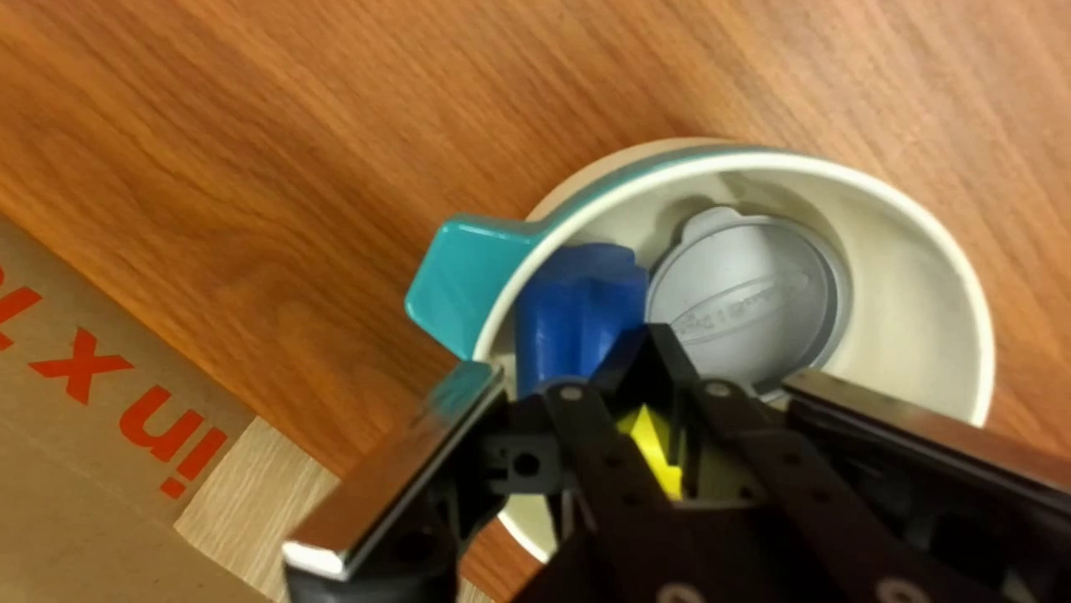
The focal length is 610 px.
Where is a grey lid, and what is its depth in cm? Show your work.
Position in the image: (749, 294)
Edge pixels: (658, 267), (841, 331)
Apparent size = √((841 − 658)² + (331 − 267)²) = 194 px
Physical size ≈ 6.2 cm
Depth = focal length × physical size / apparent size = 610 × 6.2 / 194 = 19.5 cm
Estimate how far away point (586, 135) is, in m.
0.186
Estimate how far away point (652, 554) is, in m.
0.075
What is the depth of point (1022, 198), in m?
0.192
